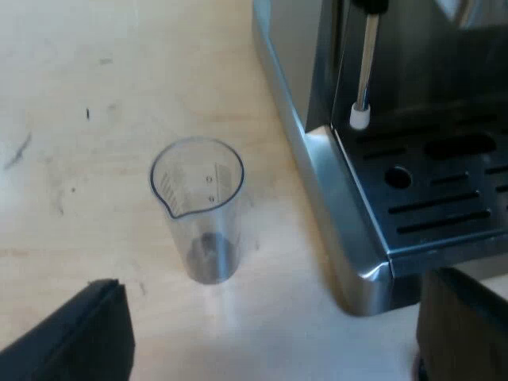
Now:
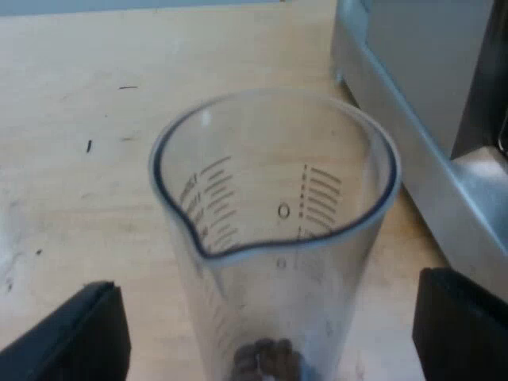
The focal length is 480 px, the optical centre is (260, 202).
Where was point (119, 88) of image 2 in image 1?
[98, 60]
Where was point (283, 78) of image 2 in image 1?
[218, 46]
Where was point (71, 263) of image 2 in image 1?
[94, 196]
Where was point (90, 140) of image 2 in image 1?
[88, 109]
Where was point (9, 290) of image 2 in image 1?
[62, 213]
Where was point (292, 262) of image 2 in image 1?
[205, 214]
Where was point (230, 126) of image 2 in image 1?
[180, 150]
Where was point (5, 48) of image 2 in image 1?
[1, 22]
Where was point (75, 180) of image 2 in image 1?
[83, 140]
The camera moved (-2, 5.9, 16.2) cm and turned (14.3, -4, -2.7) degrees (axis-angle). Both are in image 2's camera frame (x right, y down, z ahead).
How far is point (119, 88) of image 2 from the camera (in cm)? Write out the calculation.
Same point in image 1: (98, 60)
Lens distortion: small
With the camera's turn undone = (98, 60) rotated by (-14.3, 4, 2.7) degrees = (144, 179)
Shift in y = 179 - 88 = 91 px
Pixels from centre = 179 - 202 = -23 px
Depth = (focal length * move down - pixels from centre * move ahead) / shift = (480 * 5.9 - (-23) * 16.2) / 91 = (2832 - (-372.6)) / 91 = 3204.6 / 91 = 35.2 cm
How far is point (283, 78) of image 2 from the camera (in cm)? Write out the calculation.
Same point in image 1: (218, 46)
Lens distortion: small
With the camera's turn undone = (218, 46) rotated by (-14.3, 4, 2.7) degrees = (257, 170)
Shift in y = 170 - 78 = 92 px
Pixels from centre = 170 - 202 = -32 px
Depth = (focal length * move down - pixels from centre * move ahead) / shift = (480 * 5.9 - (-32) * 16.2) / 92 = (2832 - (-518.4)) / 92 = 3350.4 / 92 = 36.4 cm
